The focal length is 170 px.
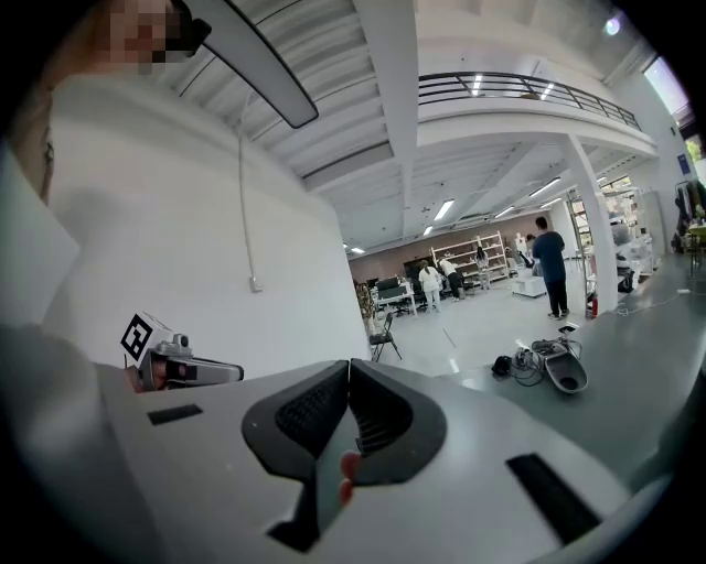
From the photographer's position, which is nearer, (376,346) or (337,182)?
(337,182)

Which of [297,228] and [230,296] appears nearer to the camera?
[230,296]

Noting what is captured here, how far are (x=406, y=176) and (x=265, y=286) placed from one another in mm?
2255

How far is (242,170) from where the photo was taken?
934 millimetres

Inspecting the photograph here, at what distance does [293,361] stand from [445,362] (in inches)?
86.00

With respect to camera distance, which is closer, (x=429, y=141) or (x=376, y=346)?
(x=429, y=141)

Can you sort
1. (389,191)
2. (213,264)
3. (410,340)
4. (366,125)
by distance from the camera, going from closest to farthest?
(213,264) → (366,125) → (389,191) → (410,340)

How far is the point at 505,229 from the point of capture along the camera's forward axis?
443.9 cm

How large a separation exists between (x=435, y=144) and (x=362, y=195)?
1542mm

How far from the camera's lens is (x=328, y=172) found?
5.796 feet

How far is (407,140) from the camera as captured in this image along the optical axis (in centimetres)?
126.8

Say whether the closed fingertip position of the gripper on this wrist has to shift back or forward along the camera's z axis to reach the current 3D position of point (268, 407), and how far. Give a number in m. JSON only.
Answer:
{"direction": "back", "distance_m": 0.055}

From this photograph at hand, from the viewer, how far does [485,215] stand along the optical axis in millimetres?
4456

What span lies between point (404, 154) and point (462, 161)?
4.586ft

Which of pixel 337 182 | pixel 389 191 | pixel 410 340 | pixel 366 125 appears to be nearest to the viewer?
pixel 366 125

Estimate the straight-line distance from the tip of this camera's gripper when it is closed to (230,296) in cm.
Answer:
89.4

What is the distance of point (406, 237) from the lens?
197.56 inches

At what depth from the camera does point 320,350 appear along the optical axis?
1.407 m

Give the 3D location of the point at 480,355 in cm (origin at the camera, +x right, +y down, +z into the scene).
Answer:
(185.3, 111.1, 195.7)

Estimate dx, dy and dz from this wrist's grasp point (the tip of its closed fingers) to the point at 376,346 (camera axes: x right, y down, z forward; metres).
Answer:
(0.450, 1.236, 2.933)

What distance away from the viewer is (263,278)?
3.280 ft

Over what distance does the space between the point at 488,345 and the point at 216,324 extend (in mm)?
3238

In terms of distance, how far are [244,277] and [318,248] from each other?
1.103m

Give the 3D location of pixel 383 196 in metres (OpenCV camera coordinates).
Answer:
(0.559, -1.562, 2.909)

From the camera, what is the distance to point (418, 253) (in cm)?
498.8

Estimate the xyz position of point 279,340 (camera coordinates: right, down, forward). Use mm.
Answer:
(-483, 403, 996)

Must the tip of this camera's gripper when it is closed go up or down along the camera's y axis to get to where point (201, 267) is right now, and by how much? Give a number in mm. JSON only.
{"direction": "up", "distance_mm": 111}
